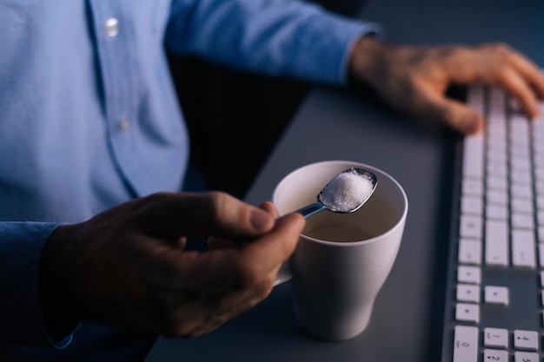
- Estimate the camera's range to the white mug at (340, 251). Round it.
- The estimated depth of the white mug at (340, 251) from the camera is 49 centimeters.
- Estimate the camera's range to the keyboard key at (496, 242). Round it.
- The estimated depth of the keyboard key at (496, 242) from the camera is 60 centimeters.
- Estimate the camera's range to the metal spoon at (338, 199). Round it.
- The estimated depth of the metal spoon at (338, 199) from the camera is 54 centimeters.
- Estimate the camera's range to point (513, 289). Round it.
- The estimated depth of point (513, 289) from the camera is 57 centimeters.
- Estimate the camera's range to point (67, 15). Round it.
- The estimated depth of point (67, 15) from the camera is 67 centimeters.
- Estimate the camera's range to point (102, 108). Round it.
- The estimated depth of point (102, 108) from the camera is 73 centimeters.
